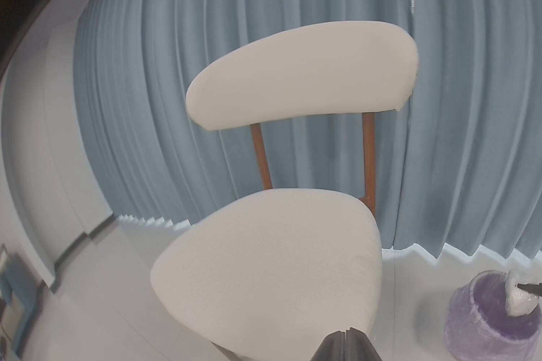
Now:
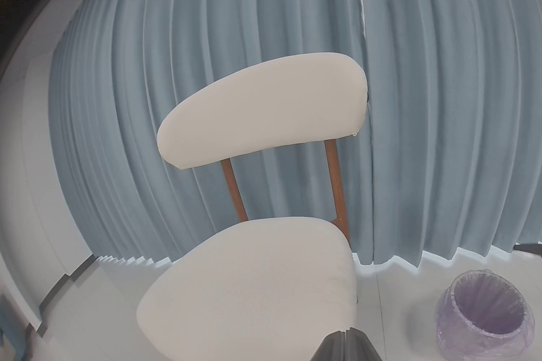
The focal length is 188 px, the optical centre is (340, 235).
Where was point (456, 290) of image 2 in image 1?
[475, 287]
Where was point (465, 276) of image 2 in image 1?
[484, 276]
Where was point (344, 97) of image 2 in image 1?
[391, 68]
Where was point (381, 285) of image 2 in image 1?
[397, 271]
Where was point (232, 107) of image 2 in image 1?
[268, 69]
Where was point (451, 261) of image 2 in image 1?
[471, 257]
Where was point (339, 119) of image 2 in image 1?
[383, 91]
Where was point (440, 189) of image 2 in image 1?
[472, 182]
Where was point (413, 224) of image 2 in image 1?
[439, 214]
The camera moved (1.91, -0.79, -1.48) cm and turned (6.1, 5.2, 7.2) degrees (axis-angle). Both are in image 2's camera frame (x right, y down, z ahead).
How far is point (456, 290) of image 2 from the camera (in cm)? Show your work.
Match in image 1: (475, 287)
Lens distortion: too large to triangulate
Estimated depth ≈ 45.8 cm
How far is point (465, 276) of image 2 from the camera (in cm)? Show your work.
Match in image 1: (484, 276)
Lens distortion: too large to triangulate
Estimated depth ≈ 48.6 cm
